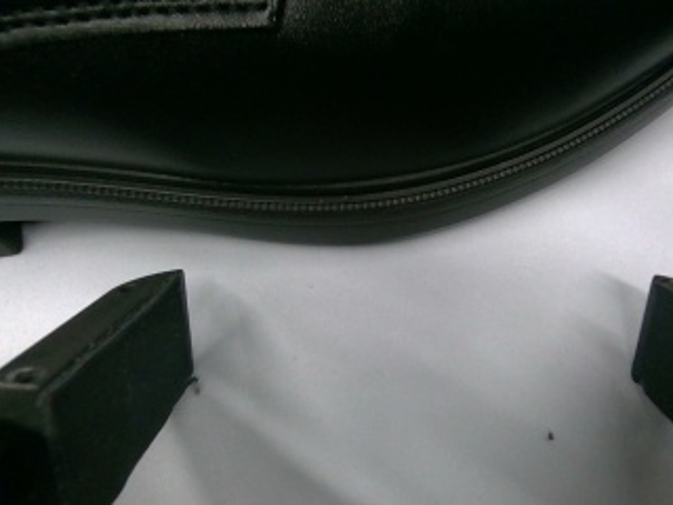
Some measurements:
real distance the shoe @ (322, 116) to the point at (200, 64): 2.5 centimeters.
the shoe @ (322, 116) camera range: 9.5 centimeters.
the point at (303, 285) behind the point at (333, 34) (depth): 4.4 centimeters.
the point at (545, 259) z-depth: 12.4 centimeters.
the point at (200, 64) range from camera: 8.4 centimeters.
camera range to the point at (171, 36): 8.1 centimeters.
